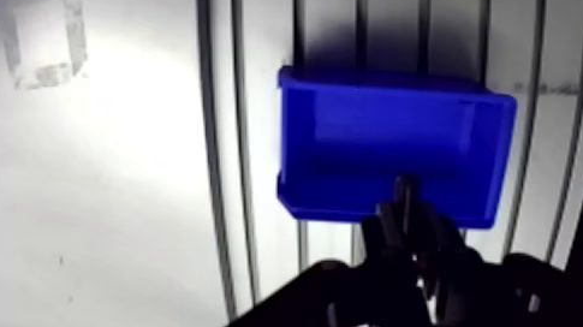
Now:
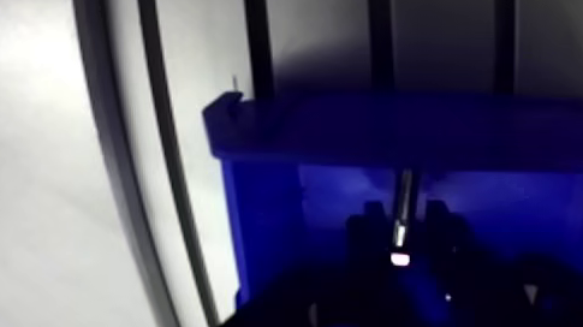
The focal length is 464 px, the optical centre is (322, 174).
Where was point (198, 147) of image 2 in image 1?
[258, 96]
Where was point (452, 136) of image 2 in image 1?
[394, 84]
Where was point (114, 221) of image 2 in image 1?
[198, 140]
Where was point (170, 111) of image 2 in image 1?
[241, 76]
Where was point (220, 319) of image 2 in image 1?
[253, 209]
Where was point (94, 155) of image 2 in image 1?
[194, 98]
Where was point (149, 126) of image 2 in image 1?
[229, 84]
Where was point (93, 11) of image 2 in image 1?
[203, 15]
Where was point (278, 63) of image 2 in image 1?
[308, 53]
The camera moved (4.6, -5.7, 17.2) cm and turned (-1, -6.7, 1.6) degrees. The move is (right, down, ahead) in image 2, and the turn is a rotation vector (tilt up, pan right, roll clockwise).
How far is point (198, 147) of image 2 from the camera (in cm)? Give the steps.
In image 1: (258, 96)
Lens distortion: small
Corrected for the turn = (258, 96) rotated by (1, 6.7, -1.6) degrees = (310, 89)
Disparity in x = 310 − 198 = 112 px
Pixels from centre = 310 − 322 = -12 px
Depth = (focal length × move right − pixels from centre × move ahead) / disparity = (464 × 4.6 − (-12) × 17.2) / 112 = (2134.4 − (-206.4)) / 112 = 2340.8 / 112 = 20.9 cm
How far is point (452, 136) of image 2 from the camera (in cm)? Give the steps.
In image 1: (394, 84)
Lens distortion: small
Corrected for the turn = (394, 84) rotated by (1, 6.7, -1.6) degrees = (448, 70)
Disparity in y = 70 − 136 = -66 px
Pixels from centre = 70 − 174 = -104 px
Depth = (focal length × move down − pixels from centre × move ahead) / disparity = (464 × (-5.7) − (-104) × 17.2) / (-66) = (-2644.8 − (-1788.8)) / (-66) = -856 / (-66) = 13.0 cm
